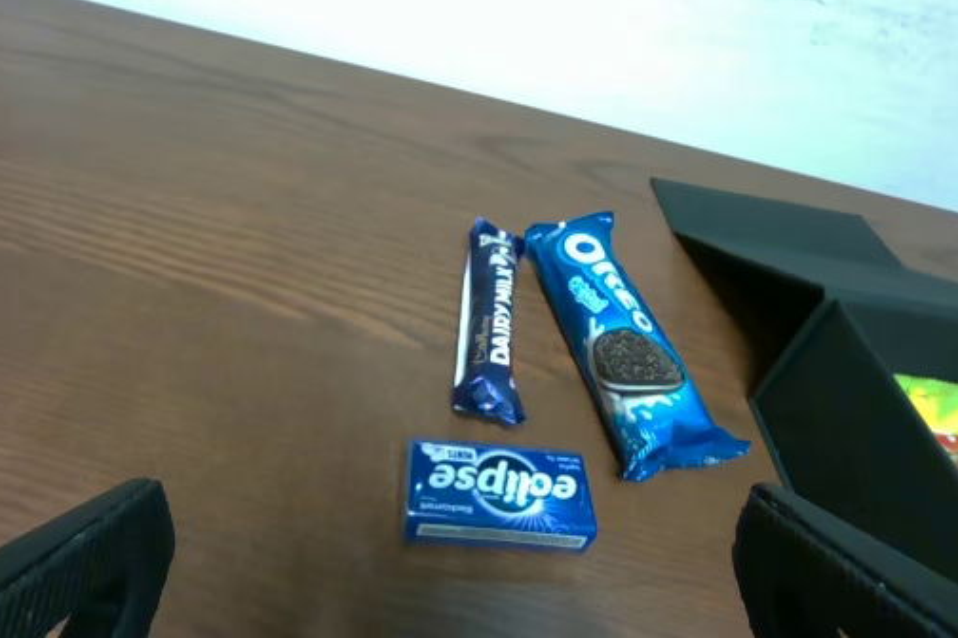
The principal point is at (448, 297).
[request] From the gripper's fingertips, what is the position of the blue Oreo packet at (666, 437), in cm? Axes: x right, y down, z forward.
[reply] 9.6, 2.8, 17.5
